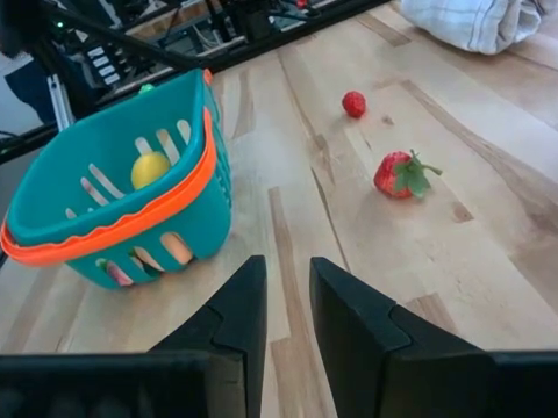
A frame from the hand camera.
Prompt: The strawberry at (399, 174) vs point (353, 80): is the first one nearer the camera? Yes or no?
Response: Yes

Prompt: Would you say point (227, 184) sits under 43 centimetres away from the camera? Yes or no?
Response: Yes

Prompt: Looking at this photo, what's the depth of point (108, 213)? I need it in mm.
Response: Roughly 233 millimetres

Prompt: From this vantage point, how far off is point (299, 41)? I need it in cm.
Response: Roughly 66.0 centimetres

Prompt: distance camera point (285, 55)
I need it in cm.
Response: Roughly 62.9 centimetres

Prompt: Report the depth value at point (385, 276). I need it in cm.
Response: Roughly 24.1 centimetres

